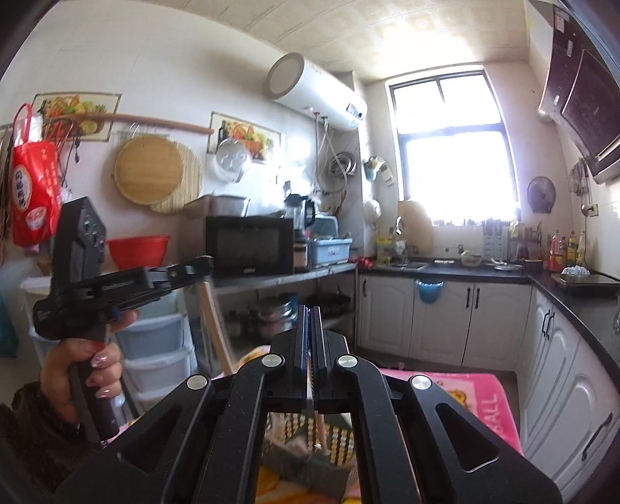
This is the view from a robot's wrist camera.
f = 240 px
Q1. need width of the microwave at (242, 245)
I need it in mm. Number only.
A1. 241

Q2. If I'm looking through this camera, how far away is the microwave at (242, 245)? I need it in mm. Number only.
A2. 949

